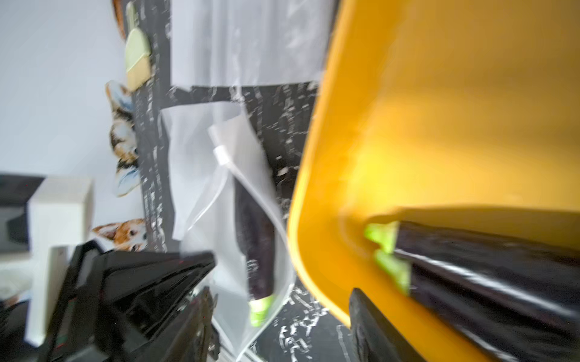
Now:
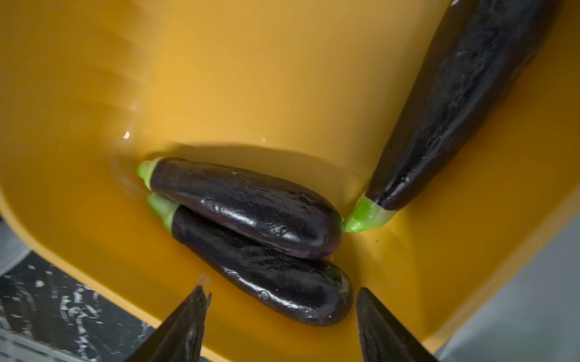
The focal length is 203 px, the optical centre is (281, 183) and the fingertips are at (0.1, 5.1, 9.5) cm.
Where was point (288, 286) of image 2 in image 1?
out of view
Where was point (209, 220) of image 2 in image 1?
[470, 292]
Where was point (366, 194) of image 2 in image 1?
out of view
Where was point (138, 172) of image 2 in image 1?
[367, 234]
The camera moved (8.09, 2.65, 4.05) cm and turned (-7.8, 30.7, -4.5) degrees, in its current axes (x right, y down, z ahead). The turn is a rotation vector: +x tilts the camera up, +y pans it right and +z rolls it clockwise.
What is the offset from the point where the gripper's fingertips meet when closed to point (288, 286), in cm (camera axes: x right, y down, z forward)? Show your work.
In image 1: out of view, so can't triangulate
Depth ≈ 12.5 cm
Right of the camera ≈ 0.5 cm
Down from the camera ≈ 5.9 cm
Offset = (right, down, depth) - fingertips = (0.5, 5.9, 12.5) - (0.1, 5.1, 9.5) = (0.4, 0.8, 3.0) cm
Would the fingertips close on that exact spot? no
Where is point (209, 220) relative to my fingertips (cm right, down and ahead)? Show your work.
In image 1: (470, 292)
Lens distortion: small
Without the rotation = (470, 292) rotated by (7.8, -30.7, 4.5) degrees = (315, 244)
Parallax in x = 315 - 209 = 106 px
Pixels from centre = 315 - 281 = 34 px
Depth = (focal length × move right - pixels from centre × move ahead) / parallax = (203 × 8.09 - 34 × 4.05) / 106 = (1642.27 - 137.7) / 106 = 1504.57 / 106 = 14.2 cm
Right of the camera ≈ -5.0 cm
Down from the camera ≈ 2.4 cm
Offset = (right, down, depth) - fingertips = (-5.0, 2.4, 14.2) - (0.1, 5.1, 9.5) = (-5.1, -2.7, 4.7) cm
Would the fingertips close on that exact spot? no
